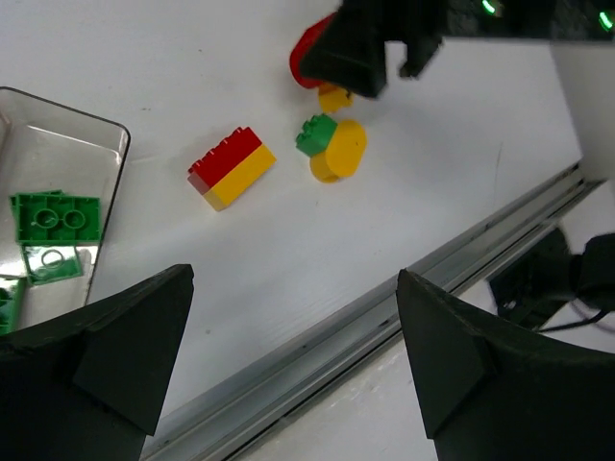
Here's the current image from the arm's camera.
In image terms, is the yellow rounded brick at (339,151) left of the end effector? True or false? false
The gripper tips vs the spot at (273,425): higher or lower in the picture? higher
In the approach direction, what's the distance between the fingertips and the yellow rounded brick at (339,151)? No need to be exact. 8 inches
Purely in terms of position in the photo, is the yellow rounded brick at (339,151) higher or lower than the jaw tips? higher
